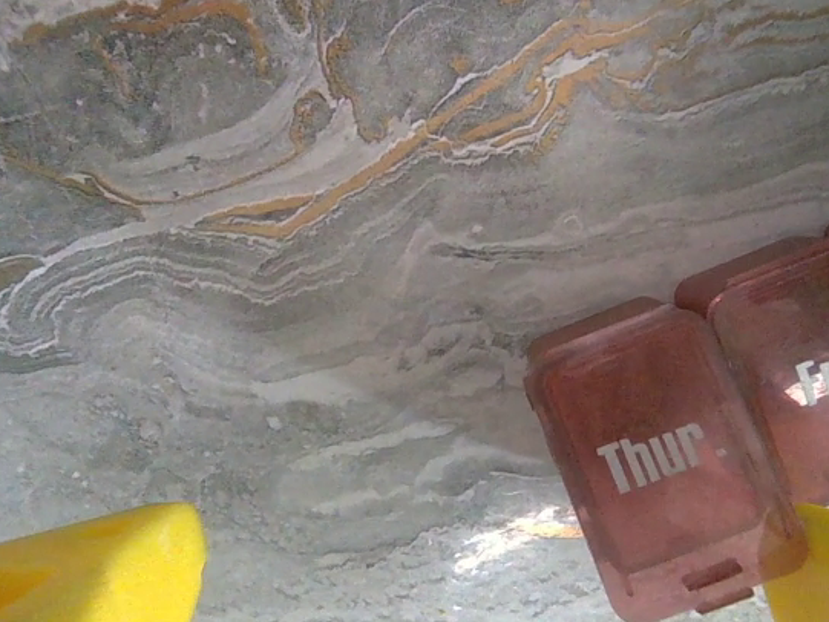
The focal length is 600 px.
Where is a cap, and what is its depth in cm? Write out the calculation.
Pixel: (673, 484)
Opposite edges: (604, 313), (721, 604)
Apparent span = sqrt((721 - 604)^2 + (604 - 313)^2) = 314 px
Actual span ≈ 4.9 cm
Depth = focal length * actual span / apparent span = 600 * 4.9 / 314 = 9.4 cm
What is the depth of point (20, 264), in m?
0.110
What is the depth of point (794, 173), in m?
0.107
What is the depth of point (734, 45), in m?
0.104
